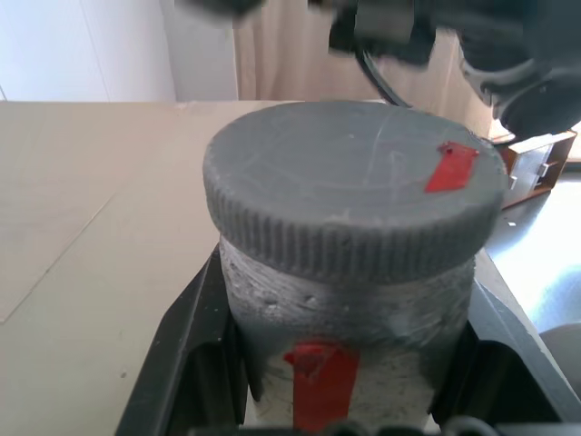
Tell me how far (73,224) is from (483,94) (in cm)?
39.2

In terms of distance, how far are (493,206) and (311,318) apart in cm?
3.3

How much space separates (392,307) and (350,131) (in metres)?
0.031

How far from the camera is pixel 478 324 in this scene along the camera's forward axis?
0.062m

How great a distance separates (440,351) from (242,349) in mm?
35

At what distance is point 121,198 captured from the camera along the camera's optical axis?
1.312 feet

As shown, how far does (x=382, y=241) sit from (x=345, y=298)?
0.034 feet

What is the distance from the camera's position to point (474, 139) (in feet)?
0.211

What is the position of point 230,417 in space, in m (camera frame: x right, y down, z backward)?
(-0.011, 0.037, -0.067)

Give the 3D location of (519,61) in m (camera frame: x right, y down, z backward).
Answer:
(0.153, -0.106, -0.235)

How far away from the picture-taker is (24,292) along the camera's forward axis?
28.6 cm

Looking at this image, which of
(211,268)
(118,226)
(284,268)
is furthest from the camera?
(118,226)

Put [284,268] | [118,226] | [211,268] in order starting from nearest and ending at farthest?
1. [284,268]
2. [211,268]
3. [118,226]

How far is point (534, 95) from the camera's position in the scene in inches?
9.86

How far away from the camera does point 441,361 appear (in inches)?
2.45

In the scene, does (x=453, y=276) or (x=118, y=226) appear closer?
(x=453, y=276)

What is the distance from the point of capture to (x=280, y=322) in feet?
0.187

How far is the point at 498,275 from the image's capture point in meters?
0.274

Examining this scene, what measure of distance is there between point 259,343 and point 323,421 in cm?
2.0

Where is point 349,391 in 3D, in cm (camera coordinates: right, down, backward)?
(1.0, 3.0, -6.1)

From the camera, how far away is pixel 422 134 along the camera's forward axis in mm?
64

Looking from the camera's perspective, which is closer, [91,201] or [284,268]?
[284,268]
